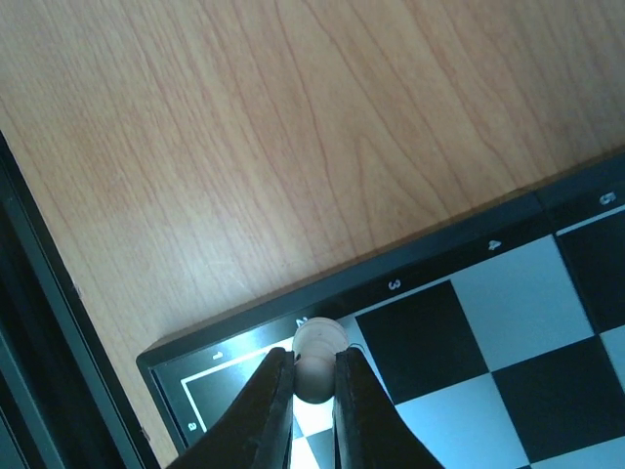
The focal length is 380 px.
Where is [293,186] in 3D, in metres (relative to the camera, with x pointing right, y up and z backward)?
(-0.007, 0.017, -0.136)

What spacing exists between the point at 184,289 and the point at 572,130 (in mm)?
145

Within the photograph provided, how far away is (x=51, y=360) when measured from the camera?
173 mm

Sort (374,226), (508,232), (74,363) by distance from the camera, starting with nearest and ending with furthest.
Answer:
1. (508,232)
2. (374,226)
3. (74,363)

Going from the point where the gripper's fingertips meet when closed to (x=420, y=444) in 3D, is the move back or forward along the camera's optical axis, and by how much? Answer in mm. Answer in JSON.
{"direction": "back", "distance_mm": 41}

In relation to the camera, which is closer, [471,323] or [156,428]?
[471,323]

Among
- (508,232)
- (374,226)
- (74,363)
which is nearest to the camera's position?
(508,232)

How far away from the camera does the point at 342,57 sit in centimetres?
13.0

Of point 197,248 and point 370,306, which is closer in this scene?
point 370,306

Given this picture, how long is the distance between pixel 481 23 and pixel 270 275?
0.110 meters

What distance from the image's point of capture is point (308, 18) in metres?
0.130

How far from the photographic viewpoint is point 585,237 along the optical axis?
110mm

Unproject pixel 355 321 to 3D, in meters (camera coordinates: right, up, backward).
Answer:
(0.014, -0.028, -0.121)

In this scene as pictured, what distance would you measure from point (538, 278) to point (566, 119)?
0.053 metres

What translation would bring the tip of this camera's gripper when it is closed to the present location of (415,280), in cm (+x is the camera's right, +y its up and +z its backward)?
(3.0, 1.9, -2.2)

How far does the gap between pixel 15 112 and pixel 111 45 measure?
0.158 ft

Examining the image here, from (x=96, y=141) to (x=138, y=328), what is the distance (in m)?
0.074

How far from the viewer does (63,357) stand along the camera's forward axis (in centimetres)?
17.8

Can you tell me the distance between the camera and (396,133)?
129 millimetres

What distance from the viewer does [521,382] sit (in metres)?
0.115

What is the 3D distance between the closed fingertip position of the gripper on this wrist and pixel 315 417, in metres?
0.040

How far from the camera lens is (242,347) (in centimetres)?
12.7

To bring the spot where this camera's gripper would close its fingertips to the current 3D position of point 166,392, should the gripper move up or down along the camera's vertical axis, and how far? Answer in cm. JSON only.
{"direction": "down", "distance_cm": 2.1}

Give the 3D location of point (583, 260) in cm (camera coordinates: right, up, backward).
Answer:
(7.9, -0.8, -11.0)

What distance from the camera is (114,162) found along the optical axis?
0.144 metres

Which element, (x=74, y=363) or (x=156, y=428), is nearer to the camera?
(x=156, y=428)

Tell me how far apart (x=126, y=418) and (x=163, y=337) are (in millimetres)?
67
